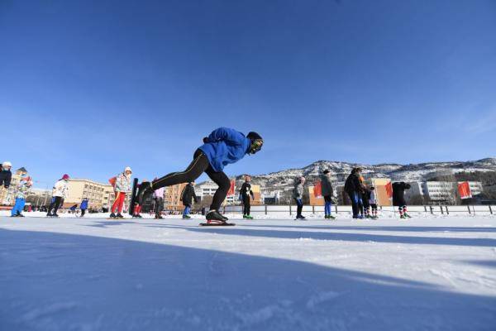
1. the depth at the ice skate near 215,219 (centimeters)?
Approximately 354.9cm
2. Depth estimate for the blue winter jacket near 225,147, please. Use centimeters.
Approximately 330.2cm
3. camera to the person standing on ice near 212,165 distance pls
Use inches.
Approximately 128.2in
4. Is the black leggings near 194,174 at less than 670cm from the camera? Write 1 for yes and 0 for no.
1
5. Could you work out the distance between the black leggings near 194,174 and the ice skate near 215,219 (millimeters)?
Approximately 785mm
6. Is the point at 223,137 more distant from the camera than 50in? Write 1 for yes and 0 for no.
1
